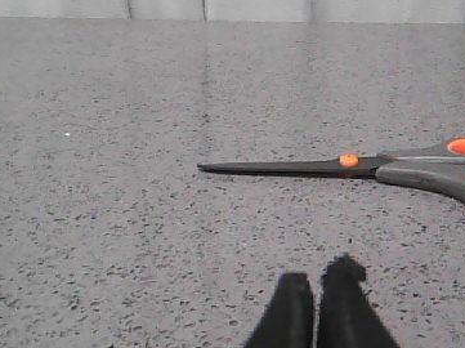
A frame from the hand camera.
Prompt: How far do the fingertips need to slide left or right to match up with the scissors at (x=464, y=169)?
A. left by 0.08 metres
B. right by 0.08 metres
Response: B

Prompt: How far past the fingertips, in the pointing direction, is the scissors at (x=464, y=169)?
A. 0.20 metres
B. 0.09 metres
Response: A

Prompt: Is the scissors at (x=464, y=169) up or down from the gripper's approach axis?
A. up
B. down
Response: B

